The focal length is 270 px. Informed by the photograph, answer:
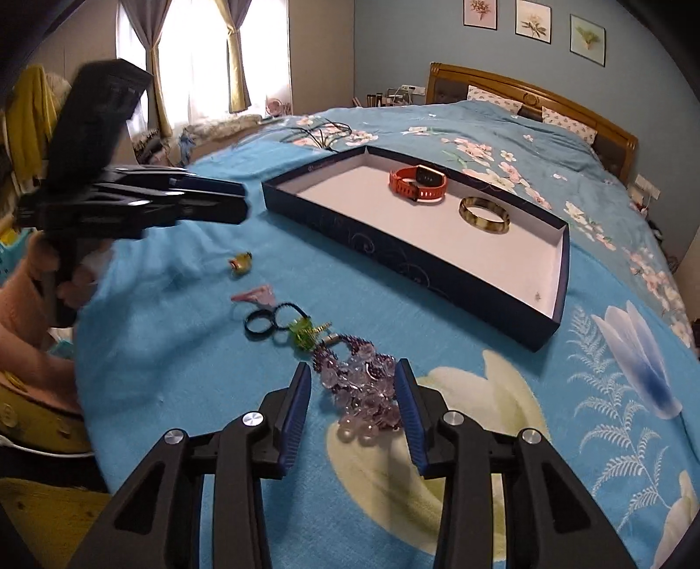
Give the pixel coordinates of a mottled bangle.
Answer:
(484, 215)

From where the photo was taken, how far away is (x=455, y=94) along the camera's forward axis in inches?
62.02

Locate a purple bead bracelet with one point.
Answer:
(363, 389)

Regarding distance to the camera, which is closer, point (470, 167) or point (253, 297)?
point (253, 297)

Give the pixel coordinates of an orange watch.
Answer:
(418, 184)

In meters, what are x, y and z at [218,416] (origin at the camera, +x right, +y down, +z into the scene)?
(-0.075, 0.064, 0.129)

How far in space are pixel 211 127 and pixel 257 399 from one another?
231.2cm

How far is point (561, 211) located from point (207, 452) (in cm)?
80.7

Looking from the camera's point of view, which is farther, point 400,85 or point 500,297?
point 400,85

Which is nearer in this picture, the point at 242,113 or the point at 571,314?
the point at 571,314

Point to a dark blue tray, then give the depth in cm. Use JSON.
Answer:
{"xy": [394, 258], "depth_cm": 19.7}

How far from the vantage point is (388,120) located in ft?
3.219

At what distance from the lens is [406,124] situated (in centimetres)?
88.7

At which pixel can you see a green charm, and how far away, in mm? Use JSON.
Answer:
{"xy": [304, 332], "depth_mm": 161}

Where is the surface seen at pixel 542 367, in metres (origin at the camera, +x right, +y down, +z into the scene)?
(0.130, 0.044, 0.145)

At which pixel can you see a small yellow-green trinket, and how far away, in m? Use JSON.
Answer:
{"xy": [241, 263], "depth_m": 0.203}

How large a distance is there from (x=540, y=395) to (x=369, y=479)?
0.385 ft

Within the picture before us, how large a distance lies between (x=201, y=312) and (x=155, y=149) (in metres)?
2.105

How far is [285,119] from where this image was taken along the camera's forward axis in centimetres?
98.9

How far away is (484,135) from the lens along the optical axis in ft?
2.551

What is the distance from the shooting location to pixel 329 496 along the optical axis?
10.4 centimetres

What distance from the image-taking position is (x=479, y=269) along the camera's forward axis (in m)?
0.209

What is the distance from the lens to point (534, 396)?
0.435ft
